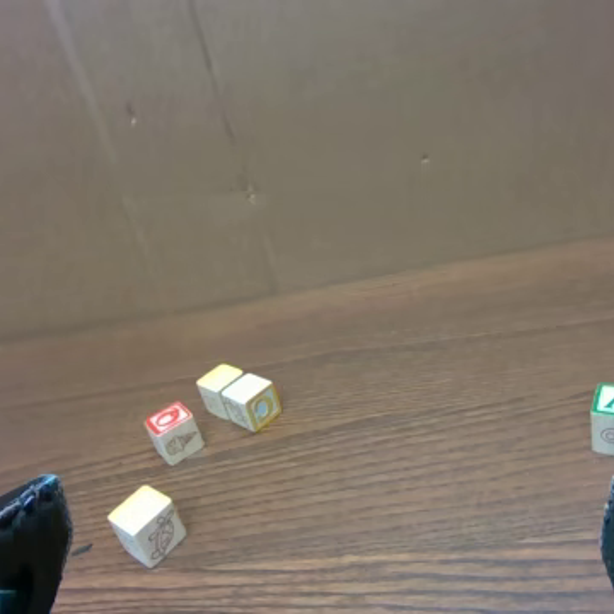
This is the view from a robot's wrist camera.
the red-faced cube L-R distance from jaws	Left: 12 centimetres
